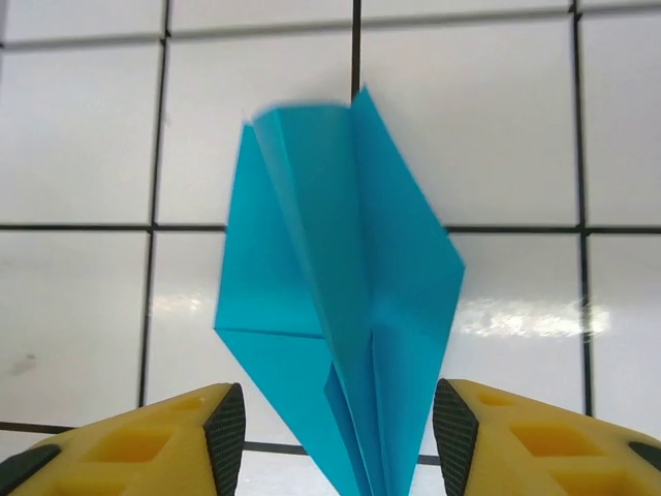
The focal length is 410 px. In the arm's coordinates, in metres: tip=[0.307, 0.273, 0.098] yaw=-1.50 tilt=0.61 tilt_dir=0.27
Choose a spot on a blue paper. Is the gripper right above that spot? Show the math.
Blue paper: at (343, 268)
Going straight down, the gripper lands at: (363, 360)
Gap right in the picture ≈ -0.006 m
Gap up in the picture ≈ 0.038 m
Picture right, in the arm's axes = (cos(yaw), sin(yaw)) = (cos(-1.50), sin(-1.50)) = (0.071, -0.997)
Picture up, in the arm's axes = (-sin(yaw), cos(yaw)) = (0.997, 0.071)
Move = gap right × picture right + gap up × picture up = -0.006 × (0.071, -0.997) + 0.038 × (0.997, 0.071) = (0.037, 0.009) m
New position = tip + move = (0.307, 0.273) + (0.037, 0.009) = (0.344, 0.282) m
Length of the move = √(0.037² + 0.009²) = 0.038 m
Lined up (within 0.02 m)? 0.038 ≥ 0.02, so no
